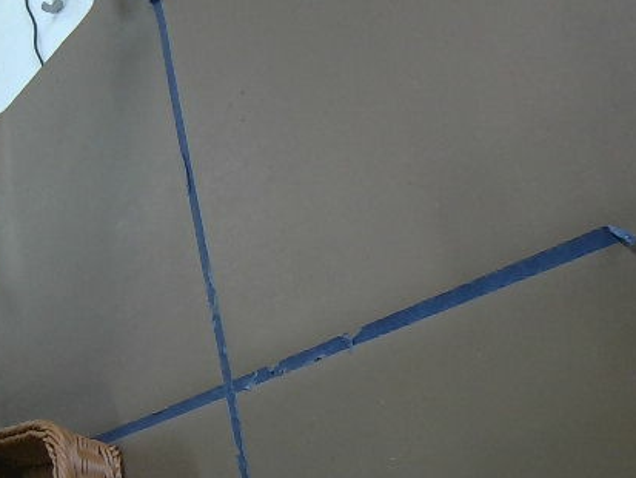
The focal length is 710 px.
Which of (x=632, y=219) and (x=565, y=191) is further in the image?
(x=565, y=191)

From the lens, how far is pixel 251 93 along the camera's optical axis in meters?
0.54

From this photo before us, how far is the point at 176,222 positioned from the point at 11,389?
0.34 meters

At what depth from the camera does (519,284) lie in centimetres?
36.5

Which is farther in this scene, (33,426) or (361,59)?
(33,426)

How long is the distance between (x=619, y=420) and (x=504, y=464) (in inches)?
2.71

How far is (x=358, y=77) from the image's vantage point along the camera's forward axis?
0.46 metres

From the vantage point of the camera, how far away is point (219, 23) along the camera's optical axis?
0.57 metres

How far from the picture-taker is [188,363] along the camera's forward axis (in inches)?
22.32

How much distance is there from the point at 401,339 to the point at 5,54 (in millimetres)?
933

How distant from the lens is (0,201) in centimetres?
85.0

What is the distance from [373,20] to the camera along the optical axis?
45.4cm

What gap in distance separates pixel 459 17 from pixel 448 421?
229mm

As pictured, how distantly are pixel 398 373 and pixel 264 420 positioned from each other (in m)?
0.13

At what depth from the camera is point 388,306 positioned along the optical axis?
0.43m

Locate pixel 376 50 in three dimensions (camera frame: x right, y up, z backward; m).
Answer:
(0.037, 0.118, -0.450)

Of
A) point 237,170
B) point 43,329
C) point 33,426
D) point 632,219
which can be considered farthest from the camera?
point 43,329

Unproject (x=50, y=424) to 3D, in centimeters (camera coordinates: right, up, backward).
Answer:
(-21.4, -14.9, -58.3)

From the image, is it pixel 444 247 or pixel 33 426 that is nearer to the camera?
pixel 444 247

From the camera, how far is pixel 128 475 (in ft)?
2.02

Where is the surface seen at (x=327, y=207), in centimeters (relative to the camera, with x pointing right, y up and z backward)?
(0.6, 2.1, -47.1)

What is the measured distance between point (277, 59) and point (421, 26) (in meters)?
0.13

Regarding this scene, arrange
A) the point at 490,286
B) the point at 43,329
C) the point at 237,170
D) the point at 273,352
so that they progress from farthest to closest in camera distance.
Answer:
the point at 43,329 → the point at 237,170 → the point at 273,352 → the point at 490,286
